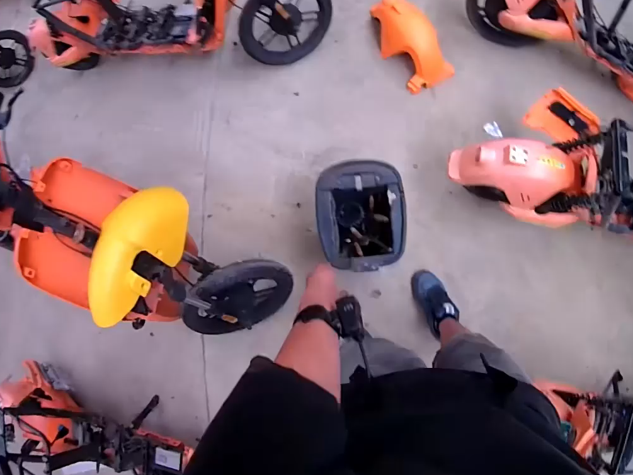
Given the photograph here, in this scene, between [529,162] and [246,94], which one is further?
[246,94]

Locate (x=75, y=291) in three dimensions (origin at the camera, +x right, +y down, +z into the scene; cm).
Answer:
(-48.3, 11.0, 65.8)

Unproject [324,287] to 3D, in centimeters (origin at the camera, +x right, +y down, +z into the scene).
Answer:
(1.3, 8.2, 63.3)

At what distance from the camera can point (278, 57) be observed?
1.394 m

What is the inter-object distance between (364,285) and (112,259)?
2.900 feet

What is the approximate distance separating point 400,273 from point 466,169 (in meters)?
0.457

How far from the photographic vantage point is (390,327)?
4.197 feet

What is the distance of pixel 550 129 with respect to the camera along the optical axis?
1027mm

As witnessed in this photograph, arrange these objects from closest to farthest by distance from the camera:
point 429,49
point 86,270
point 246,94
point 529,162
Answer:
point 86,270, point 529,162, point 429,49, point 246,94

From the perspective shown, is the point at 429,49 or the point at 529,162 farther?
the point at 429,49

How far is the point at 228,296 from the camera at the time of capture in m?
1.150

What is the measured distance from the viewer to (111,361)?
4.395 feet

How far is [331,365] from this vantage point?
0.459 meters

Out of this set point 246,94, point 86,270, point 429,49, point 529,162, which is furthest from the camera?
point 246,94

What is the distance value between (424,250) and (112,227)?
3.424 ft

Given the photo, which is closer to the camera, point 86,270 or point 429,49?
point 86,270

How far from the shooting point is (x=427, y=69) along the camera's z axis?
1.281m

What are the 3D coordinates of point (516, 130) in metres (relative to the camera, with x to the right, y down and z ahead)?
(0.765, -0.413, 1.313)

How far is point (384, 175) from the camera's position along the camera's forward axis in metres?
1.040

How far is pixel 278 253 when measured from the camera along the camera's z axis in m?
1.380

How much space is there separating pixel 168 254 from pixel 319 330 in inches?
15.14

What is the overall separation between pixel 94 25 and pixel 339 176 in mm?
1314

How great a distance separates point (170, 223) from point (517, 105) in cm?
133.4
